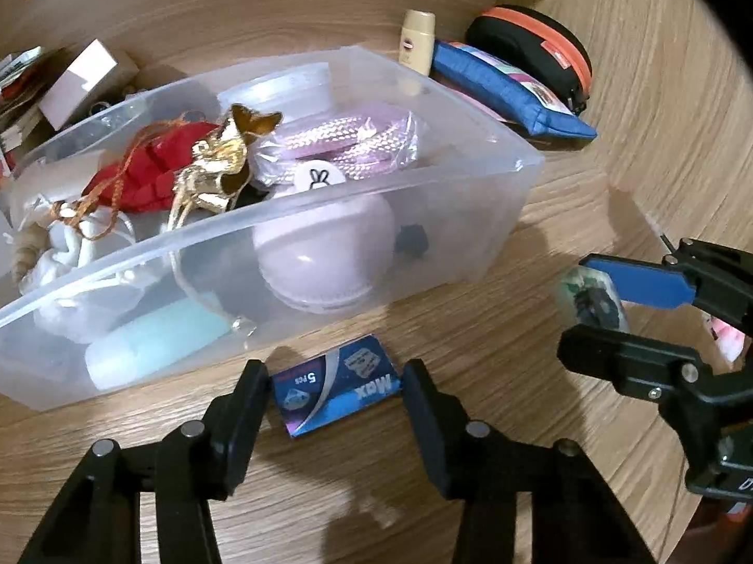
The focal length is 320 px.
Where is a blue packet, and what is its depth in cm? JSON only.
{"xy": [332, 385], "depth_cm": 11.6}
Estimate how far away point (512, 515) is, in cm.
4.5
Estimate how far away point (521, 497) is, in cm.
9.2
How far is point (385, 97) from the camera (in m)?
0.167
